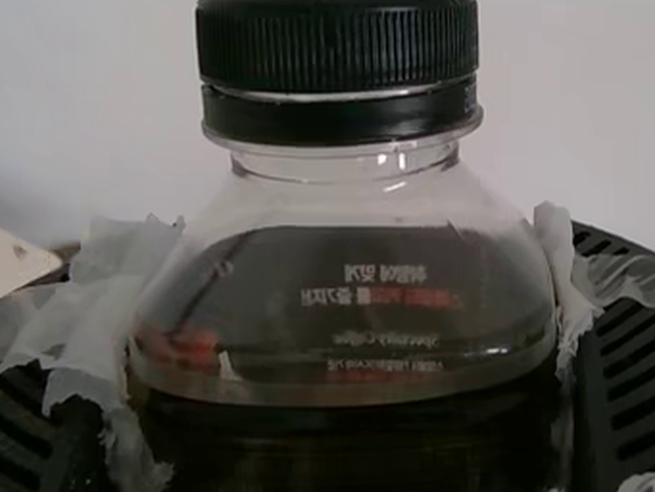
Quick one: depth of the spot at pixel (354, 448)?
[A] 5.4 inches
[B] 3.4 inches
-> B
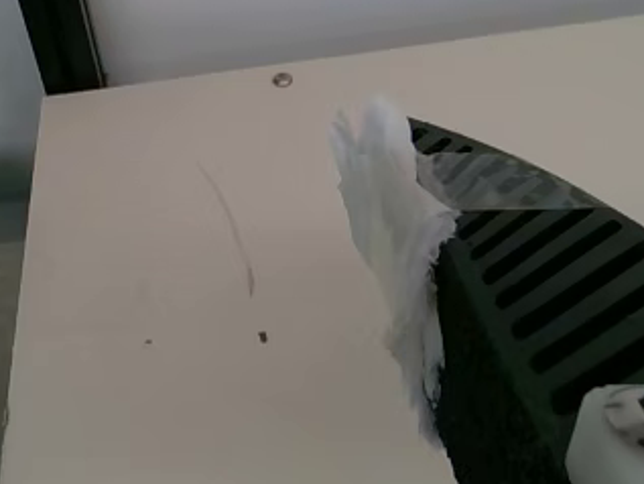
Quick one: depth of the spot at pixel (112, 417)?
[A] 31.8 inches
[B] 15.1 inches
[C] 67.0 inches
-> B
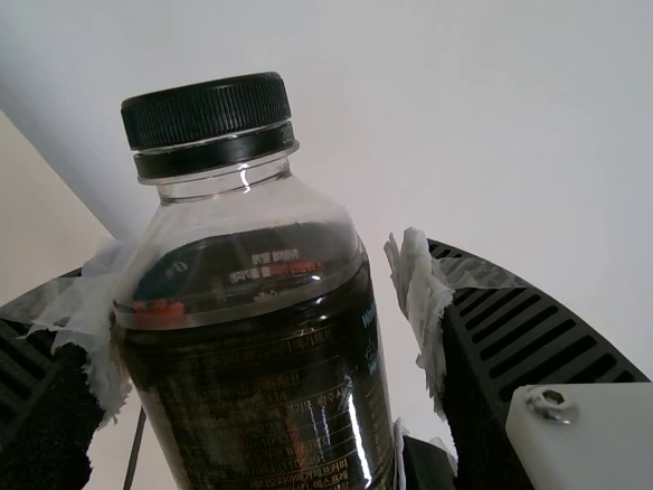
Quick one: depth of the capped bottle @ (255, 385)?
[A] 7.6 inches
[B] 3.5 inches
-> B
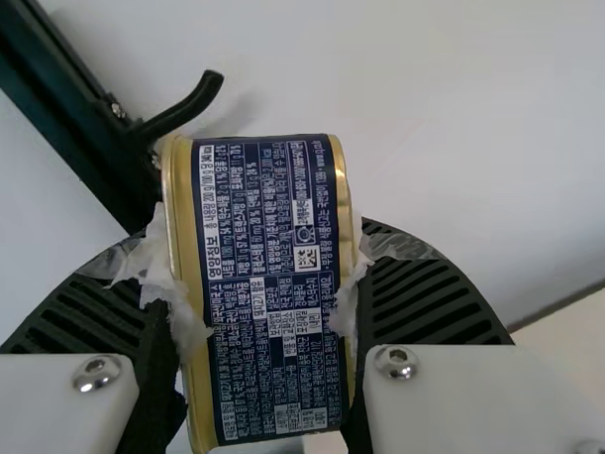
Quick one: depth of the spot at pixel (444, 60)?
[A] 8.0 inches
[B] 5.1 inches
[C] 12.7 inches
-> C
